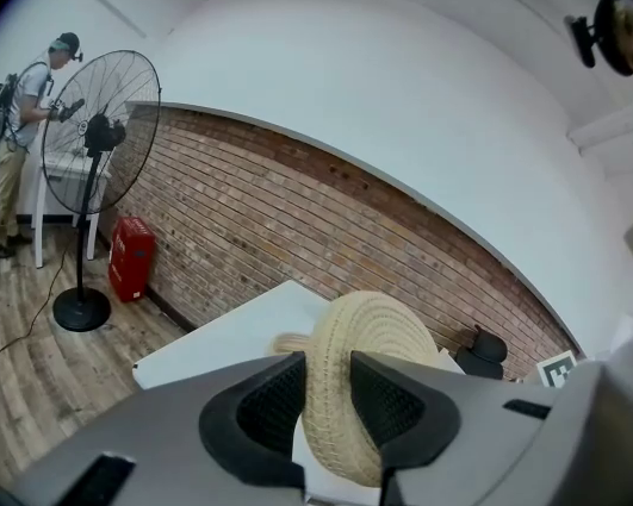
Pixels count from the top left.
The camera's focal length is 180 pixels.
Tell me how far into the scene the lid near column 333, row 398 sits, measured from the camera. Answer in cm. 9.0 centimeters, roughly.
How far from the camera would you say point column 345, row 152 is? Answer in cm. 76.8 centimeters from the camera.
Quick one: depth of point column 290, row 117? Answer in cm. Maybe 78.8 centimeters.
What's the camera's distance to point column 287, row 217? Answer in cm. About 95.0 centimeters from the camera.
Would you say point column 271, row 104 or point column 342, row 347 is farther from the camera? My answer is point column 271, row 104.
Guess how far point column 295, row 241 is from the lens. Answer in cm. 95.1 centimeters.
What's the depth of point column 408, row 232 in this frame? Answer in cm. It's roughly 86.4 centimeters from the lens.
